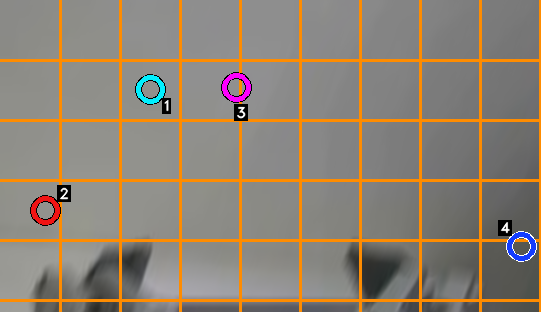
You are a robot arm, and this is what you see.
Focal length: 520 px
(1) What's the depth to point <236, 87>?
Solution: about 0.655 m
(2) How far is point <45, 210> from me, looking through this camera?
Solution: about 0.634 m
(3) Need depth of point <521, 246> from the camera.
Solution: about 0.732 m
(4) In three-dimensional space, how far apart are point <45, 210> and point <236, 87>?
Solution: about 0.286 m
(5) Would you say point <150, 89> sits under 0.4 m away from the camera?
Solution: nope
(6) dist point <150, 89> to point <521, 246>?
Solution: about 0.533 m
